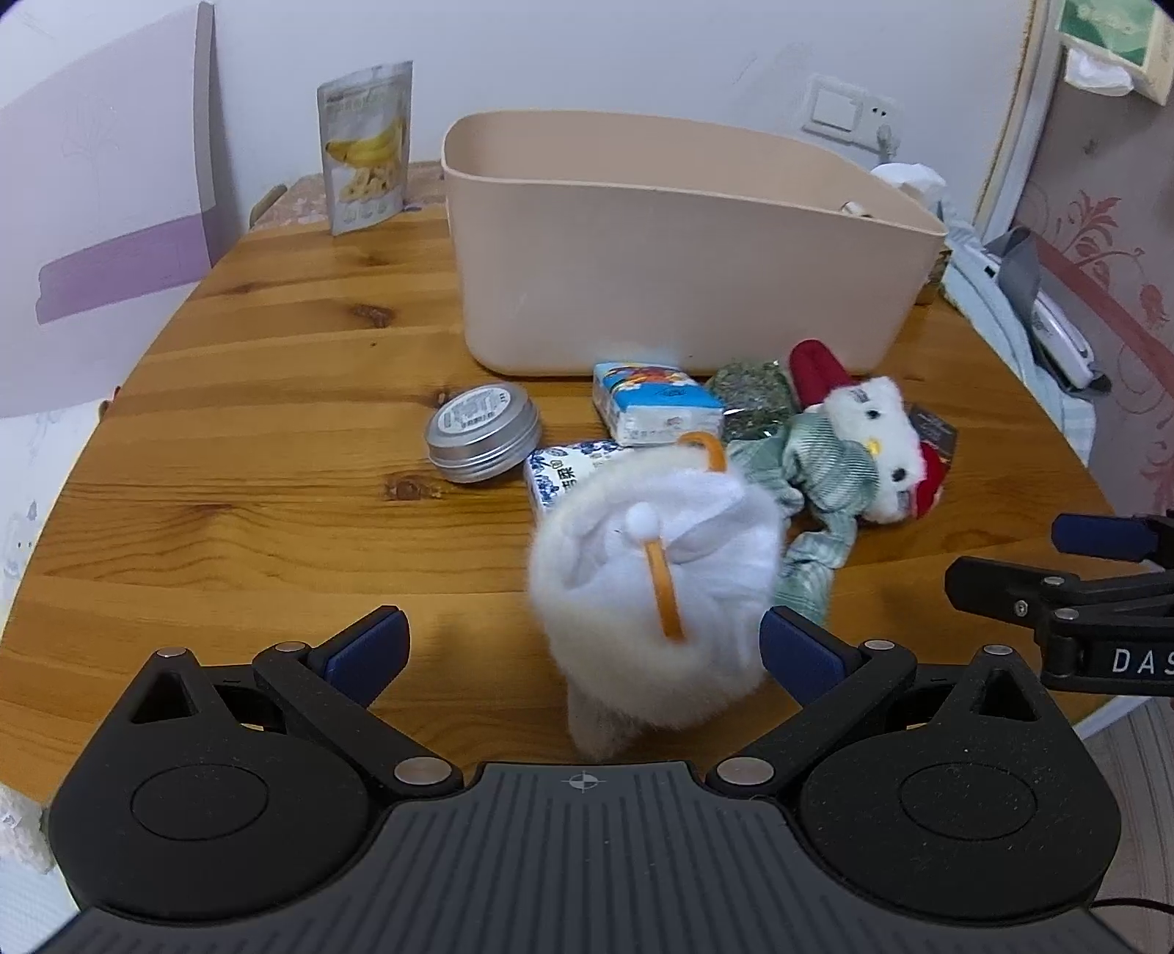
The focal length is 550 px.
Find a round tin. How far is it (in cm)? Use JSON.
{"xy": [481, 434], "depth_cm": 22.4}
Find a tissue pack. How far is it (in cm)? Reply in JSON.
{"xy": [654, 404], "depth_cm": 22.9}
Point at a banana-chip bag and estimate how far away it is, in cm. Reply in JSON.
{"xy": [365, 147], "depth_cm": 38.9}
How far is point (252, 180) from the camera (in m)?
0.555
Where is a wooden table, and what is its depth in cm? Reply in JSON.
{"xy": [257, 441], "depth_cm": 25.4}
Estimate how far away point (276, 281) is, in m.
0.371
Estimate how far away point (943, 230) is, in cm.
25.0
